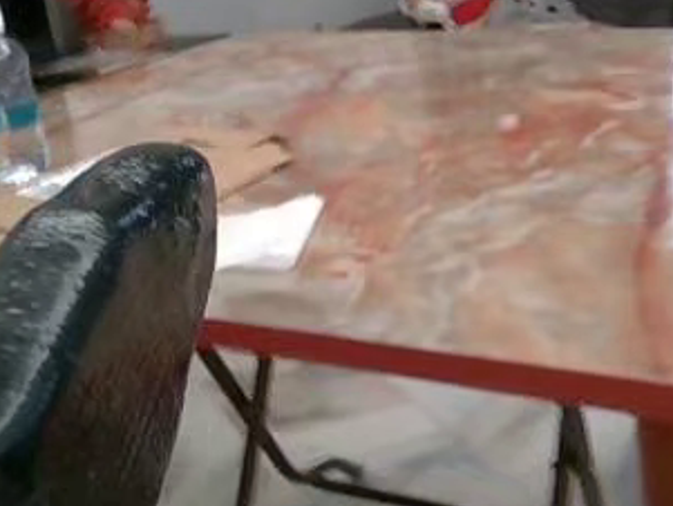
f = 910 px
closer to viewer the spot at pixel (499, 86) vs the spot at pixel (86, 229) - The spot at pixel (86, 229)
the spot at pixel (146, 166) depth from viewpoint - 9 cm
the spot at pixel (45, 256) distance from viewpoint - 7 cm
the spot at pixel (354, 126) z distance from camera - 79 cm
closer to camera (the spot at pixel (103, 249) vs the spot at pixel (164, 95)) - The spot at pixel (103, 249)
